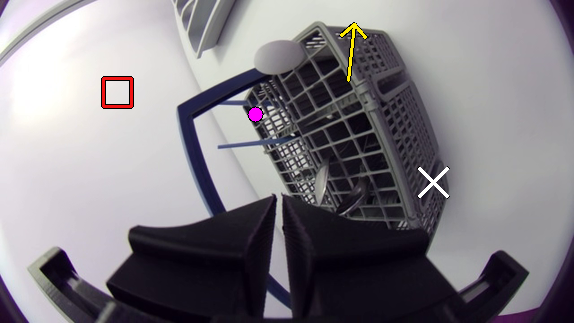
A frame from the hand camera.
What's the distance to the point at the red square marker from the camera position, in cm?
55.0 centimeters.
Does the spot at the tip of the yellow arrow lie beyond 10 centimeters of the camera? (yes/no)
Yes.
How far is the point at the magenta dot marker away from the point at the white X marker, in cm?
19.7 centimeters.
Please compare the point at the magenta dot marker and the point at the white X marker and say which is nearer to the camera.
The point at the white X marker.
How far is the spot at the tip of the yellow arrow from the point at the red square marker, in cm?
76.6 centimeters.
